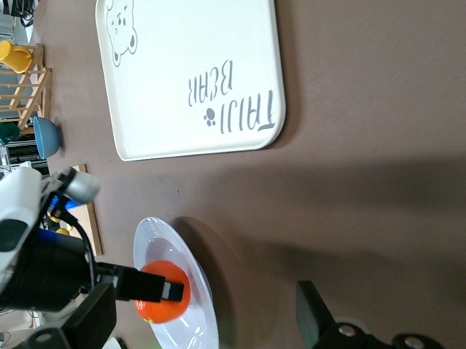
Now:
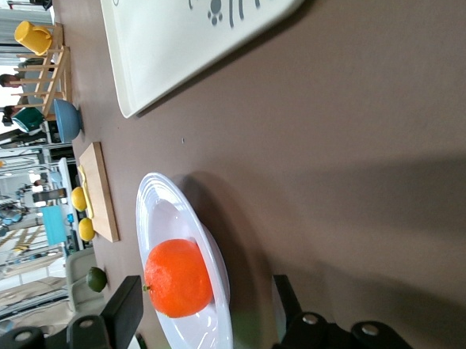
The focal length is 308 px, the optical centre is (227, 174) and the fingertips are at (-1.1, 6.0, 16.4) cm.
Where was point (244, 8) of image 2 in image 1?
[231, 126]
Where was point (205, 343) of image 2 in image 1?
[193, 345]
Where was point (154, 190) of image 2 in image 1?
[153, 229]
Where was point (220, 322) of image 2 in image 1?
[208, 329]
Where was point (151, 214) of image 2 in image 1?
[148, 244]
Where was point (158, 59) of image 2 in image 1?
[157, 127]
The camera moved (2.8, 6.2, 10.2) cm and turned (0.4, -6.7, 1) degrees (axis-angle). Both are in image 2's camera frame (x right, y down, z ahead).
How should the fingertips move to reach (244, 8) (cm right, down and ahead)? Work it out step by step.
In image 1: (231, 126)
Lens distortion: small
Corrected for the turn = (231, 126) rotated by (-0.4, 6.7, -1) degrees = (266, 127)
Parallax in y = 127 − 8 = 119 px
Pixels from centre = 127 − 174 = -47 px
Depth = (focal length × move down − pixels from centre × move ahead) / parallax = (308 × 6.2 − (-47) × 10.2) / 119 = (1909.6 − (-479.4)) / 119 = 2389 / 119 = 20.1 cm
Right of the camera ≈ 1.2 cm
Down from the camera ≈ -11.0 cm
From the fingertips = (right, down, depth) − fingertips = (1.2, -11.0, 20.1) − (-1.1, 6.0, 16.4) = (2.3, -17.0, 3.7) cm
Between the fingers? no
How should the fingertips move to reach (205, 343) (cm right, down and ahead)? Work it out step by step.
In image 1: (193, 345)
Lens distortion: small
Corrected for the turn = (193, 345) rotated by (-0.4, 6.7, -1) degrees = (232, 347)
Parallax in x = 232 − 205 = 27 px
Pixels from centre = 232 − 227 = 5 px
Depth = (focal length × move right − pixels from centre × move ahead) / parallax = (308 × 2.8 − 5 × 10.2) / 27 = (862.4 − 51) / 27 = 811.4 / 27 = 30.1 cm
Right of the camera = (x − centre x) × depth / focal length = (205 − 227) × 30.1 / 308 = -2.2 cm
Down from the camera = (y − centre y) × depth / focal length = (343 − 174) × 30.1 / 308 = 16.5 cm
From the fingertips = (right, down, depth) − fingertips = (-2.2, 16.5, 30.1) − (-1.1, 6.0, 16.4) = (-1.1, 10.5, 13.7) cm
Between the fingers? no
